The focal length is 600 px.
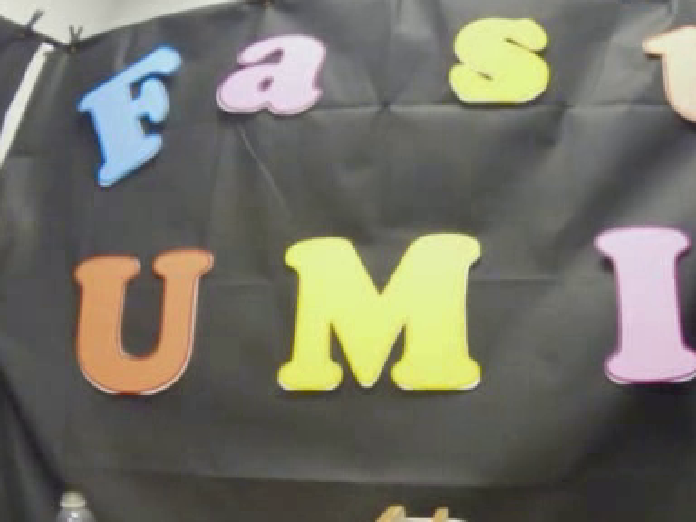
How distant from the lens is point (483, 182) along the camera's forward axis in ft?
3.407

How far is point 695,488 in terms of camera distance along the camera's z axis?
0.744 m

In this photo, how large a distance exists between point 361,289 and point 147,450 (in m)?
0.517

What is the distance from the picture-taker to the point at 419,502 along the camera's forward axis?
0.860 metres

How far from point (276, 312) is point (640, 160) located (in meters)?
0.730

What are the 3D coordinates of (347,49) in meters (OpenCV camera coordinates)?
(-0.031, -0.521, 1.195)

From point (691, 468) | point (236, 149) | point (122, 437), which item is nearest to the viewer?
point (691, 468)

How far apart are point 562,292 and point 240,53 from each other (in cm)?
88.4

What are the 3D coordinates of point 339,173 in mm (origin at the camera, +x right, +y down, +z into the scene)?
(-22, -190, 1106)

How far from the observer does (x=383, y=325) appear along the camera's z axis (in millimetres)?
984

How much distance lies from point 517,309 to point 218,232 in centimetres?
56.9

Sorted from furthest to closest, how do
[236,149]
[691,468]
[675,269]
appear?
1. [236,149]
2. [675,269]
3. [691,468]

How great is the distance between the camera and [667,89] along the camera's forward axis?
39.89 inches

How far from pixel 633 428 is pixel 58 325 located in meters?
1.069

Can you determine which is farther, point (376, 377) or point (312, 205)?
point (312, 205)

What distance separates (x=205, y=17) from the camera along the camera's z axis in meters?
1.216

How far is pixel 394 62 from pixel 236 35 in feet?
1.192

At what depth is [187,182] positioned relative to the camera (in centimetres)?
112.1

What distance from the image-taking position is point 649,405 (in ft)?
2.660

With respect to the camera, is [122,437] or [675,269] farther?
[122,437]

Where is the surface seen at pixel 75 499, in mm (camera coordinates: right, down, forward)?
(-422, 348, 720)

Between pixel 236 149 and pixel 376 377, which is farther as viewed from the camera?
pixel 236 149

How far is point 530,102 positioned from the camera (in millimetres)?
1074
